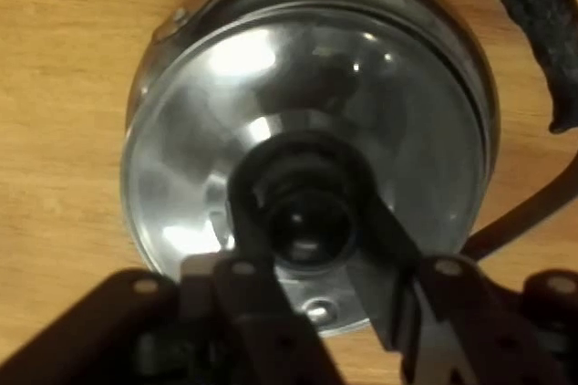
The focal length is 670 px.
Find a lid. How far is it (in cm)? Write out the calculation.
Pixel: (307, 67)
Edge pixels: (124, 151), (477, 118)
Apparent size = √((477 - 124)² + (151 - 118)²) = 355 px
Actual size ≈ 9.4 cm
Distance = focal length × actual size / apparent size = 670 × 9.4 / 355 = 17.7 cm
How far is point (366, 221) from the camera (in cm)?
15.9
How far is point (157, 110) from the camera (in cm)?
17.7
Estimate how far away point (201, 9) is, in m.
0.17
